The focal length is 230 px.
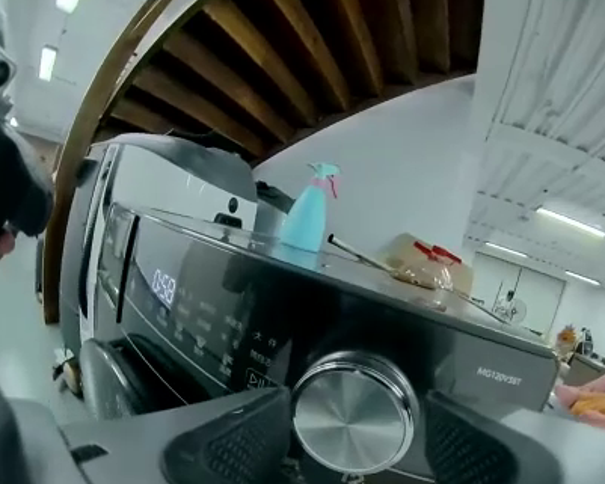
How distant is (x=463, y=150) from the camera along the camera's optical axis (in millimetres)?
1403

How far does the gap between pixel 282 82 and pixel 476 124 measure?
1594 millimetres

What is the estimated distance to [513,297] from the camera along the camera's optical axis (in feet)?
15.532

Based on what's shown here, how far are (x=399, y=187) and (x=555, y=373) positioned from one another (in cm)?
169.3

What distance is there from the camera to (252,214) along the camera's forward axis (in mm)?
941

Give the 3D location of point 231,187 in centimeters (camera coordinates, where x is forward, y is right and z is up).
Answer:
(79.6, -24.5, 18.6)

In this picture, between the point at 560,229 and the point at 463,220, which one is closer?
the point at 463,220

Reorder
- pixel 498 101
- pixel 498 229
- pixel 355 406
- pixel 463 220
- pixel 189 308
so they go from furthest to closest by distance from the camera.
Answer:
pixel 498 229 > pixel 463 220 > pixel 498 101 > pixel 189 308 > pixel 355 406

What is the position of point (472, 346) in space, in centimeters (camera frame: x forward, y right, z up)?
(7.5, 7.5, -4.6)

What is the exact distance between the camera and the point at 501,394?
6.4 cm

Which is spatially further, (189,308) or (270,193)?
(270,193)

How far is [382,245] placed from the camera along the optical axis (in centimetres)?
158.6

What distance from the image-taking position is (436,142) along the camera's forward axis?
148.0 centimetres

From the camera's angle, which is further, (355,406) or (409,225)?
(409,225)

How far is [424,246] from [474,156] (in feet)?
5.218

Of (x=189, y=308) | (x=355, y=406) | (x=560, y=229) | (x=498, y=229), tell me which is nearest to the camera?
(x=355, y=406)

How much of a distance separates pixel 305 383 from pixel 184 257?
0.113m

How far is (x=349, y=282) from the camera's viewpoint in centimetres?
10.6

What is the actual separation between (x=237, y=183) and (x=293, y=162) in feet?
4.045

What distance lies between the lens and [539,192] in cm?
222.9

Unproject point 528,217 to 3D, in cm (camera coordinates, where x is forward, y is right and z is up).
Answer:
(273.2, 386.0, 60.2)

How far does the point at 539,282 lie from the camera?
437.8 centimetres

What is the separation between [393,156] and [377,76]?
0.623m
